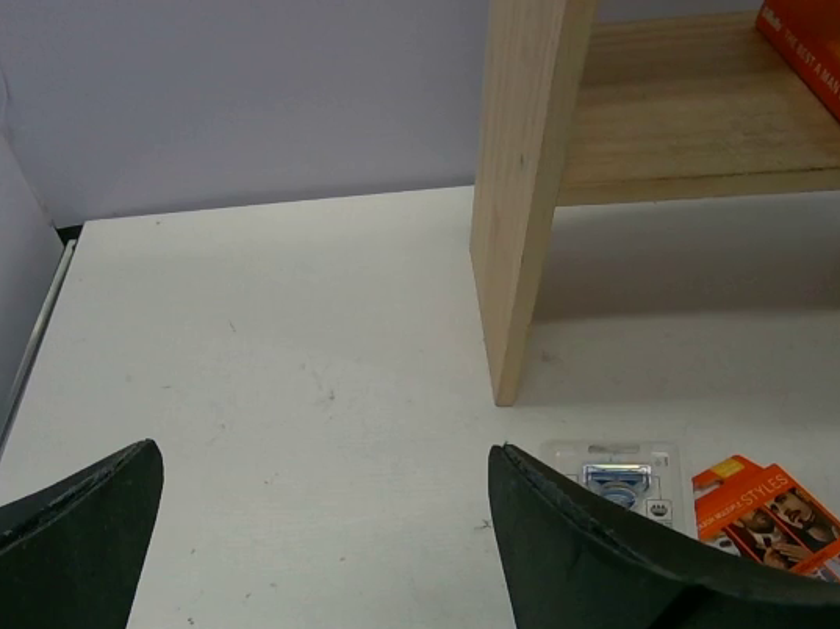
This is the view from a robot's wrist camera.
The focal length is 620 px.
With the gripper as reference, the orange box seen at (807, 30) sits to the right.
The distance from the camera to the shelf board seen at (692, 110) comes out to 38.0 centimetres.
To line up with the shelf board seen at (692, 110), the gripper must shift right.
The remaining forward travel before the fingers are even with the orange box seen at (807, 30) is 34.0 centimetres.
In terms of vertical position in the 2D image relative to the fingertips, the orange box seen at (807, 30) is further up.
